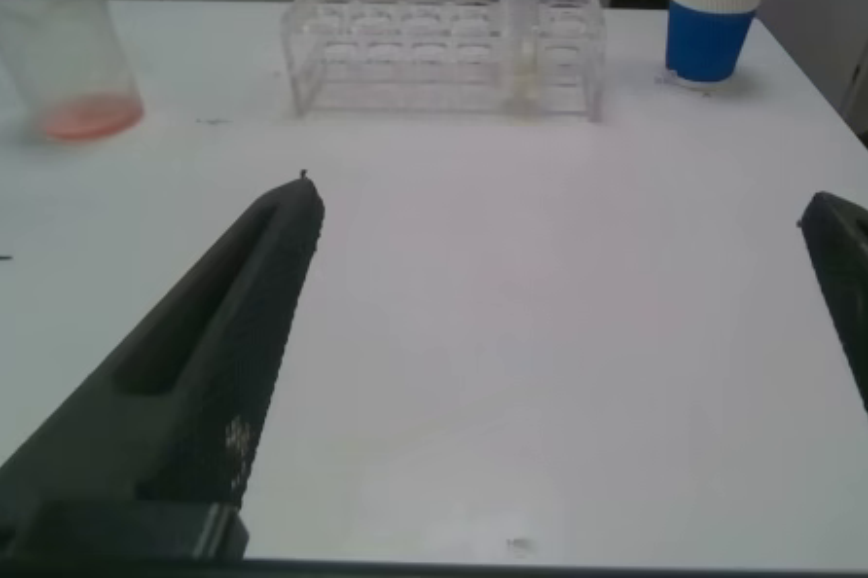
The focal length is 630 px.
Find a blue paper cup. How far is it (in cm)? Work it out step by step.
Pixel: (715, 4)
Edge pixels: (669, 20), (749, 24)
Apparent size = √((749 - 669)² + (24 - 20)²) = 80 px
Real size ≈ 6.3 cm
Depth = focal length · real size / apparent size = 630 · 6.3 / 80 = 49.6 cm
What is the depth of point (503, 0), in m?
0.465
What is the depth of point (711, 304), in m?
0.343
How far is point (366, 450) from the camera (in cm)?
27.3
